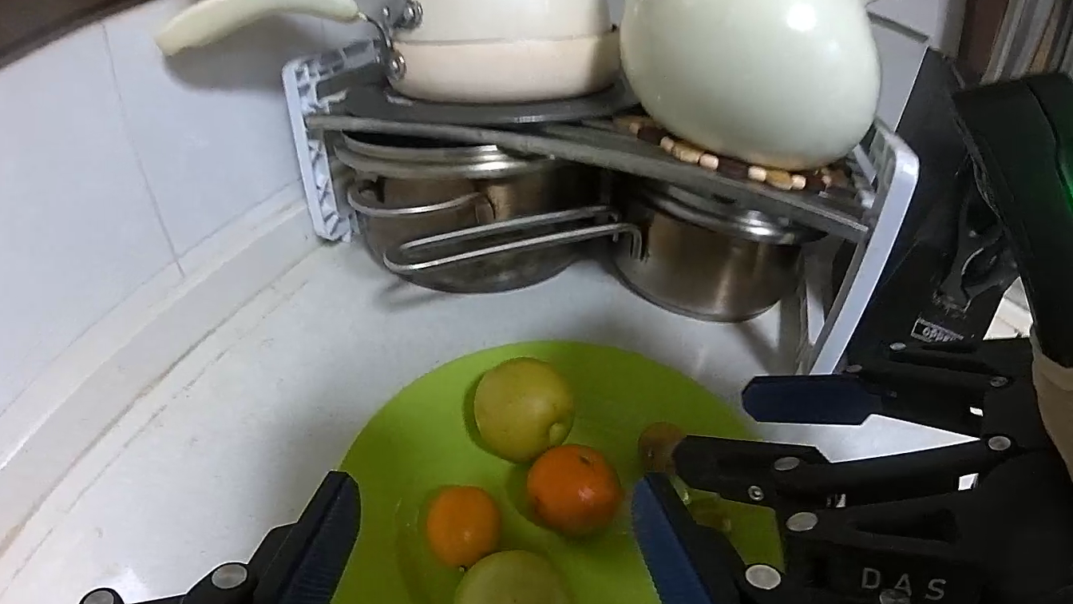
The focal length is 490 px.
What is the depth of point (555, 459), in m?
0.213
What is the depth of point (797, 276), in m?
0.361
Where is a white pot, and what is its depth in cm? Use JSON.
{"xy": [747, 43], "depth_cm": 17.0}
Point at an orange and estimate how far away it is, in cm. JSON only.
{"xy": [574, 490], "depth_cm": 20.0}
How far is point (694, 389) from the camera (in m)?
0.261
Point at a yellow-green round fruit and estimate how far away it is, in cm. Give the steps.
Pixel: (525, 411)
Edge pixels: (478, 433), (567, 383)
Size in the image = √((567 − 478)² + (433 − 383)²) = 102 px
Actual size ≈ 5.0 cm
Depth = focal length × actual size / size in the image = 490 × 5.0 / 102 = 24.0 cm
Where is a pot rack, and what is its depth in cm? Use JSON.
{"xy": [867, 220], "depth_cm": 19.6}
